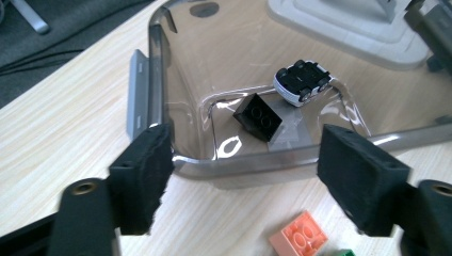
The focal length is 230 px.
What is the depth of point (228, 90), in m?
0.31
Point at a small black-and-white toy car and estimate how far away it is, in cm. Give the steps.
Position in the image: (303, 80)
Opposite edges: (290, 66), (314, 95)
Size in pixels = √((314 − 290)² + (95 − 66)²) = 38 px
True size ≈ 4.3 cm
Distance from the camera = focal length × true size / size in pixels = 230 × 4.3 / 38 = 26.0 cm
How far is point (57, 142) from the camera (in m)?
0.29
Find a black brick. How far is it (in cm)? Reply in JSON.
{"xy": [258, 115], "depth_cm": 25.8}
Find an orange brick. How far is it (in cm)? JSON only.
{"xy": [296, 238], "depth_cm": 20.0}
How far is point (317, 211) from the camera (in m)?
0.23
